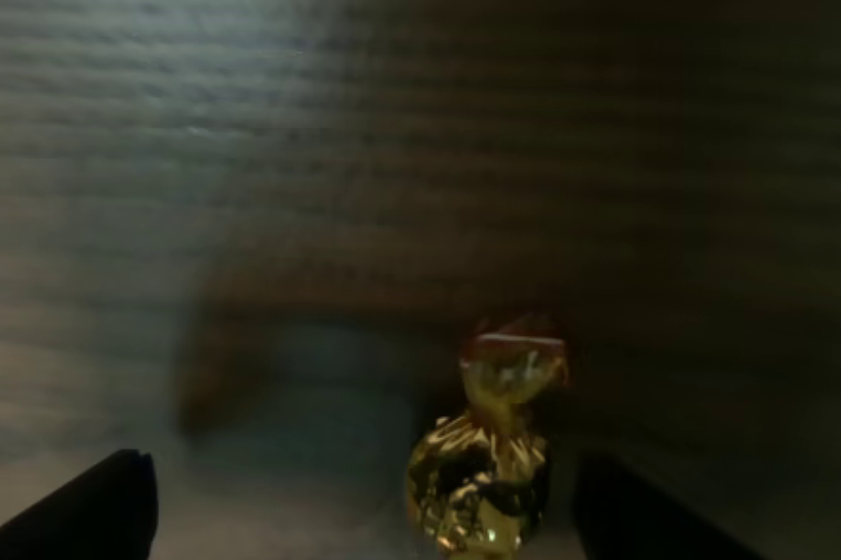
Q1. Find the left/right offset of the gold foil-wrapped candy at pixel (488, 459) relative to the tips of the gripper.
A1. right: 1.7 centimetres

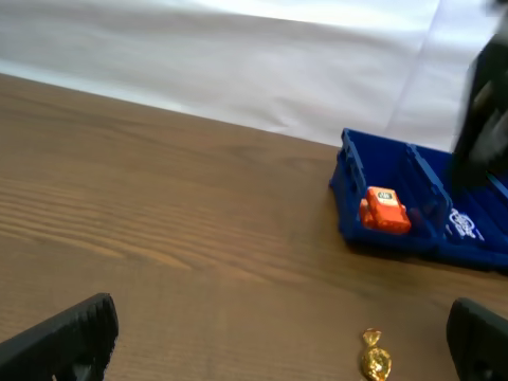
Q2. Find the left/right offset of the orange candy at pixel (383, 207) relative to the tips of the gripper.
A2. right: 10.7 centimetres

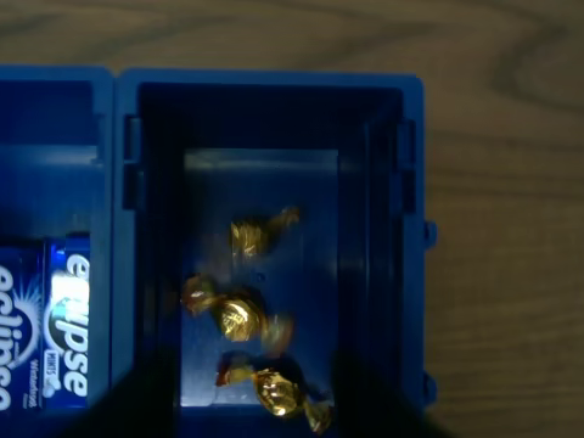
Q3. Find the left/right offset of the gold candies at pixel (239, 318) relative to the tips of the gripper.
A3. left: 1.1 centimetres

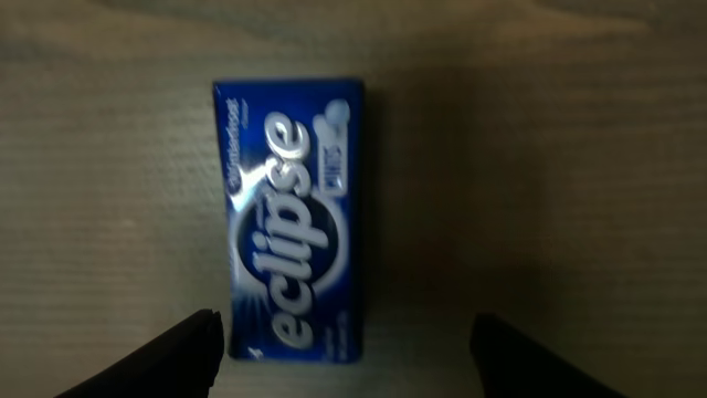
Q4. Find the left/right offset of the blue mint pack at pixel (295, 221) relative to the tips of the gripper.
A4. left: 1.4 centimetres

